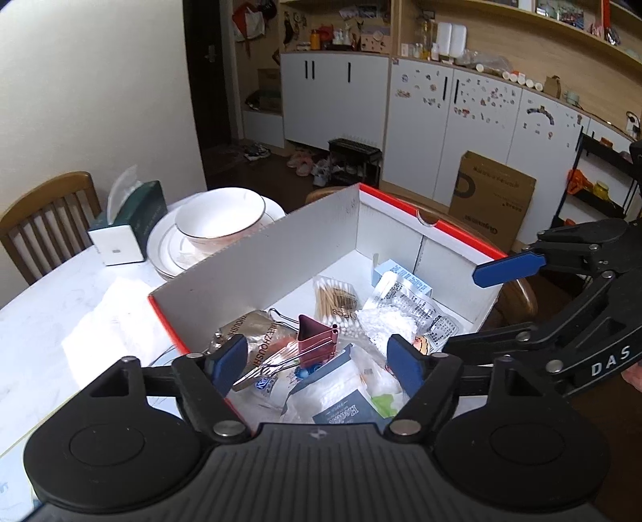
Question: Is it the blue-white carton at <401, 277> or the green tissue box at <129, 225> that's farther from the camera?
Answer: The green tissue box

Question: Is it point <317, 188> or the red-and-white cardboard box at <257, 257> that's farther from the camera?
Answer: Point <317, 188>

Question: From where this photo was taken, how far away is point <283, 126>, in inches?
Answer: 96 inches

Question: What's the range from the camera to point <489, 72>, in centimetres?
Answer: 122 centimetres

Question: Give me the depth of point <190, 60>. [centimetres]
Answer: 212 centimetres

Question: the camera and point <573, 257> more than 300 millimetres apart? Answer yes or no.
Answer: No

